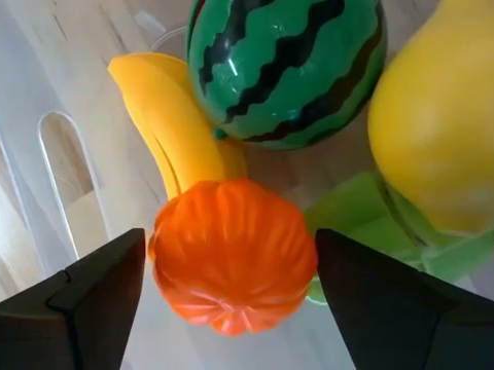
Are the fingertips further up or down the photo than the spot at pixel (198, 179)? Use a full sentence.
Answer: In the photo, the fingertips appear further down.
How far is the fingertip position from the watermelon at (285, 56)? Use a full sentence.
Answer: Measured at the fingertips, my distance to the watermelon at (285, 56) is 2.3 in.
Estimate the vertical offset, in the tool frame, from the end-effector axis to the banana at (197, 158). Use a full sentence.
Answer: The up/down offset of the banana at (197, 158) from the tool axis, in the end effector's frame, is 0.9 in up.
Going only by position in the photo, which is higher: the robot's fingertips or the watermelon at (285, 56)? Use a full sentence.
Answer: In the photo, the watermelon at (285, 56) appears higher than the robot's fingertips.
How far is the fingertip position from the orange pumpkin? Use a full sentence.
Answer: Measured at the fingertips, my distance to the orange pumpkin is 0.6 in.
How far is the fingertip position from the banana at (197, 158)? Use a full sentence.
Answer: Measured at the fingertips, my distance to the banana at (197, 158) is 1.4 in.
